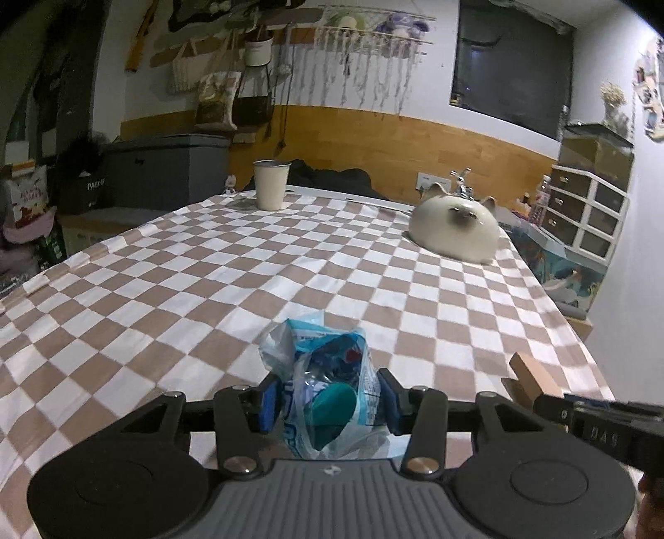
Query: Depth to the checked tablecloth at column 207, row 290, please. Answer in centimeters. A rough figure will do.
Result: 32 cm.
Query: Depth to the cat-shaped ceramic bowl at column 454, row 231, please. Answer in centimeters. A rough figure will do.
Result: 49 cm.
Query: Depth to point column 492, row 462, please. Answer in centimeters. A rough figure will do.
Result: 6 cm.
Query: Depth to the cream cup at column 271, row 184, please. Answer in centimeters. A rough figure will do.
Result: 61 cm.
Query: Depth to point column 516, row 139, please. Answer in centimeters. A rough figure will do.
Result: 117 cm.
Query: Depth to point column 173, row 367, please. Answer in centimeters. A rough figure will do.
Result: 22 cm.
